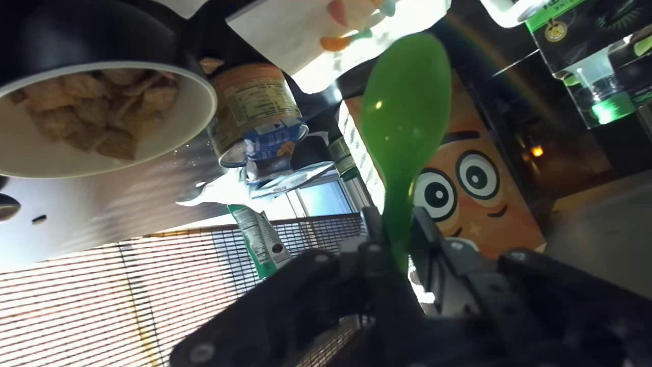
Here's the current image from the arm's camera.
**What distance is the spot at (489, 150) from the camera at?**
Somewhere near 52 cm.

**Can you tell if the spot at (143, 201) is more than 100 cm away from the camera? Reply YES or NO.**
NO

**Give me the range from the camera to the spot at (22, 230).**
The spot at (22, 230) sits about 45 cm away.

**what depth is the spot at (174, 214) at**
Somewhere near 70 cm.

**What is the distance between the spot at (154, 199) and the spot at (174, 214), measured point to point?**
Somewhere around 15 cm.

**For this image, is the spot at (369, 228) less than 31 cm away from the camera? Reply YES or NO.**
YES

